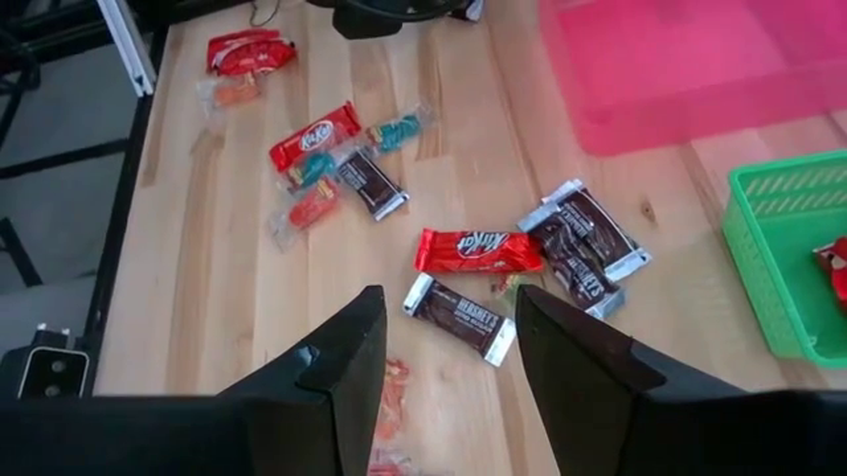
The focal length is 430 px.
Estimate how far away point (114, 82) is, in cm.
195.9
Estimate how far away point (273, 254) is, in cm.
35.8
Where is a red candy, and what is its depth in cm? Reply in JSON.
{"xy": [454, 251], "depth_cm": 31.1}
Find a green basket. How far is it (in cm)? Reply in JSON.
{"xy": [786, 209], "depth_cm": 27.4}
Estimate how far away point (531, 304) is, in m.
0.10
